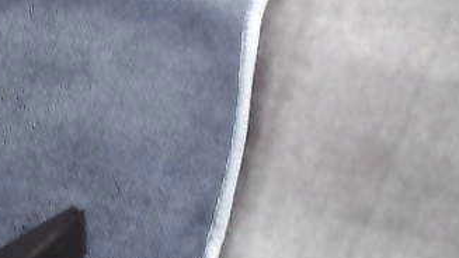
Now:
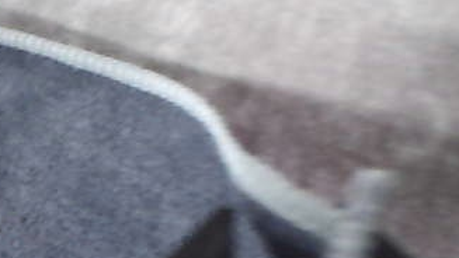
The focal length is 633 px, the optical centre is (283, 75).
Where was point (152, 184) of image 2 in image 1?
[83, 41]
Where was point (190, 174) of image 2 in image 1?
[108, 31]
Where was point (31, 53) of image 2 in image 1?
out of view
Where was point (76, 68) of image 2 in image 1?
out of view
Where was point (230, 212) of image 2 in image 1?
on the gripper
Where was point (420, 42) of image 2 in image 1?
out of view
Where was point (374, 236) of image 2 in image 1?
on the gripper
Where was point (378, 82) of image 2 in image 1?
out of view
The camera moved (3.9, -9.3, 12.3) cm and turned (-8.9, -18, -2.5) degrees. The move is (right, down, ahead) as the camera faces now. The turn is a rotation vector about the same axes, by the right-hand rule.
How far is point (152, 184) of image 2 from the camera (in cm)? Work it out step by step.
In image 1: (83, 41)
Lens distortion: small
With the camera's turn undone = (83, 41) rotated by (8.9, 18, 2.5) degrees = (290, -60)
Disparity in y = -60 - 184 = -244 px
Pixels from centre = -60 - 75 = -135 px
Depth = (focal length * move down - pixels from centre * move ahead) / disparity = (633 * (-9.3) - (-135) * 12.3) / (-244) = (-5886.9 - (-1660.5)) / (-244) = -4226.4 / (-244) = 17.3 cm
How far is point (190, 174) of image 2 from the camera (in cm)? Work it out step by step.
In image 1: (108, 31)
Lens distortion: small
With the camera's turn undone = (108, 31) rotated by (8.9, 18, 2.5) degrees = (314, -70)
Disparity in y = -70 - 174 = -244 px
Pixels from centre = -70 - 75 = -145 px
Depth = (focal length * move down - pixels from centre * move ahead) / disparity = (633 * (-9.3) - (-145) * 12.3) / (-244) = (-5886.9 - (-1783.5)) / (-244) = -4103.4 / (-244) = 16.8 cm
